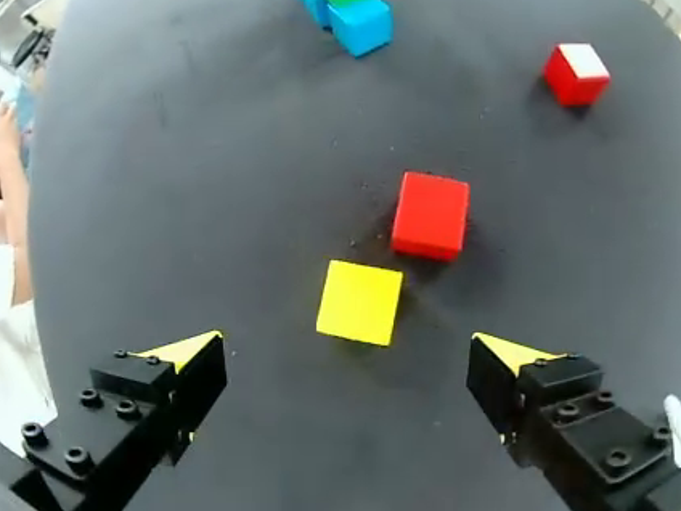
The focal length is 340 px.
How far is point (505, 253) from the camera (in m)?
0.16
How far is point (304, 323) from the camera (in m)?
0.16
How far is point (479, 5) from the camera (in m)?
0.21
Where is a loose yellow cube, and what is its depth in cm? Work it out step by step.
Location: (362, 302)
Edges: (321, 294), (395, 310)
Apparent size = √((395 - 321)² + (310 - 294)²) = 76 px
Actual size ≈ 3.1 cm
Distance = focal length × actual size / apparent size = 340 × 3.1 / 76 = 13.9 cm
